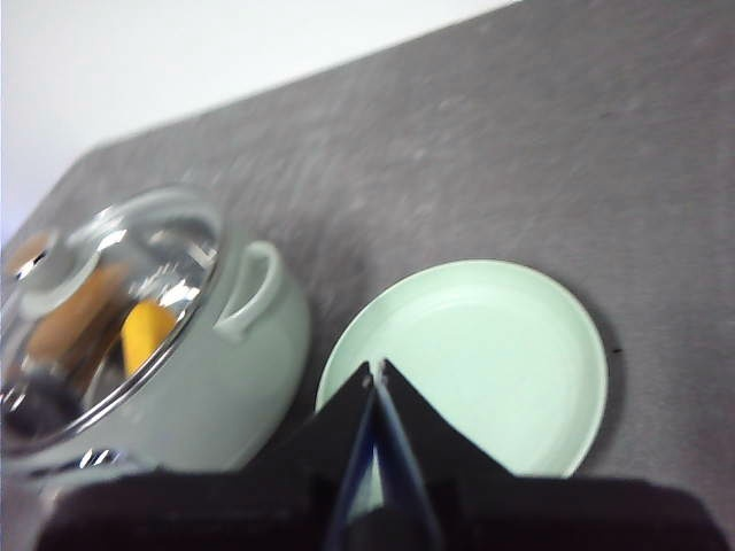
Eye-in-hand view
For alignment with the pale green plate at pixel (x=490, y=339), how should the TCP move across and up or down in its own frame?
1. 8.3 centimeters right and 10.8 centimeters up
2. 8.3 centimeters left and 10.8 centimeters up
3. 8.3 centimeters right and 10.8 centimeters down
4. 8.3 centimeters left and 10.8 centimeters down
3
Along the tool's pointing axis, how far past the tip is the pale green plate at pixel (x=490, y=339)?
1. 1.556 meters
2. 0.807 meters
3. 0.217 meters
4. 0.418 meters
3
